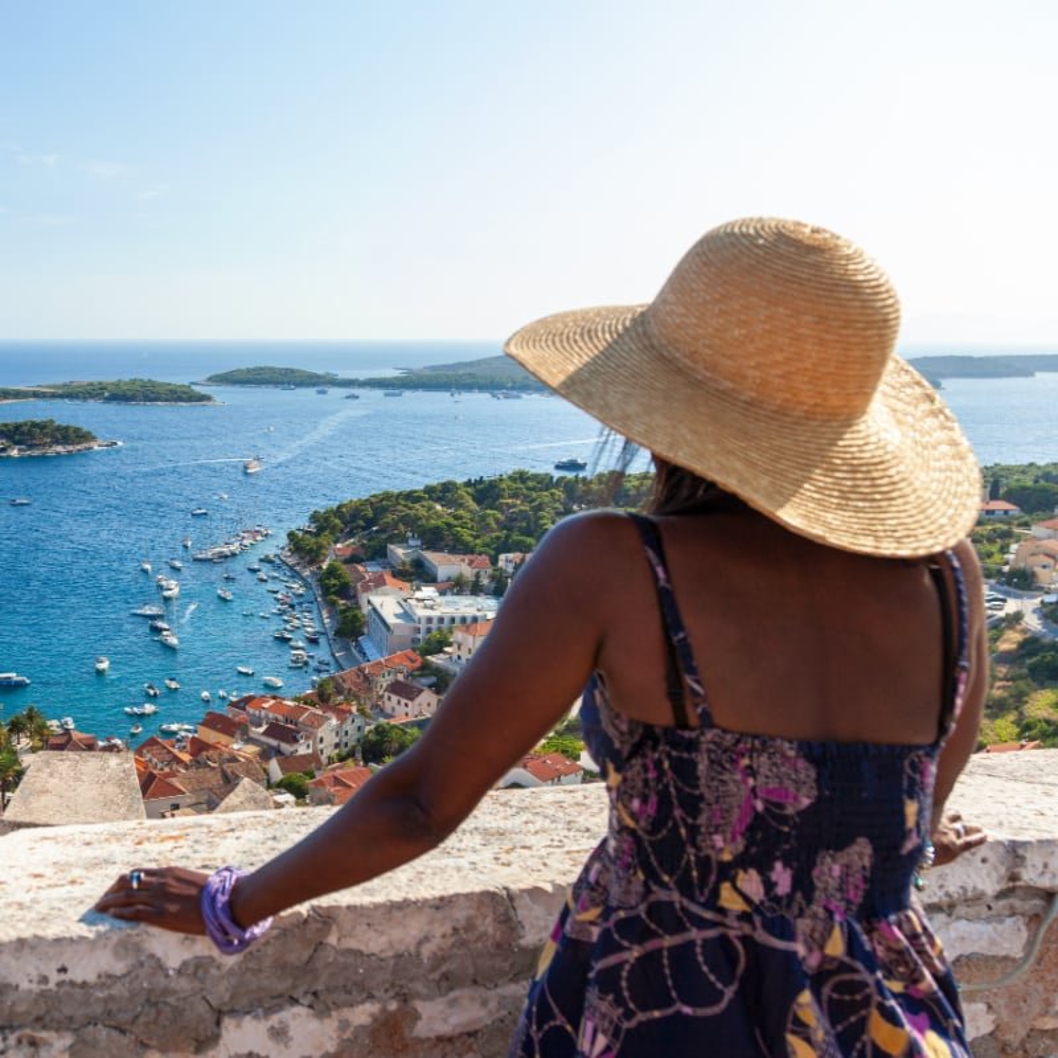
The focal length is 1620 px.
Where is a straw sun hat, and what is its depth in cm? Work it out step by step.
Location: (774, 389)
Opposite edges: (548, 318), (976, 488)
Size in the image = √((976 - 548)² + (488 - 318)²) = 461 px
Real size ≈ 38.1 cm
Depth = focal length × real size / size in the image = 1620 × 38.1 / 461 = 133.9 cm
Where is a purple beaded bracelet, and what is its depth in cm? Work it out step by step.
Location: (222, 913)
Opposite edges: (214, 870), (238, 952)
Size in the image = √((238 - 214)² + (952 - 870)²) = 85 px
Real size ≈ 7.9 cm
Depth = focal length × real size / size in the image = 1620 × 7.9 / 85 = 150.6 cm
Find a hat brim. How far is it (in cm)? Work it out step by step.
Location: (774, 448)
Opposite edges: (508, 341), (976, 512)
Size in the image = √((976 - 508)² + (512 - 341)²) = 498 px
Real size ≈ 41.3 cm
Depth = focal length × real size / size in the image = 1620 × 41.3 / 498 = 134.3 cm
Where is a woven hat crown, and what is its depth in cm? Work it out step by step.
Location: (779, 316)
Opposite edges: (663, 287), (893, 348)
Size in the image = √((893 - 663)² + (348 - 287)²) = 238 px
Real size ≈ 19.6 cm
Depth = focal length × real size / size in the image = 1620 × 19.6 / 238 = 133.4 cm
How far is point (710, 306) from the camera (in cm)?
134.1
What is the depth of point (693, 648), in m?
1.246
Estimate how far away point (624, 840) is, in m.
1.324
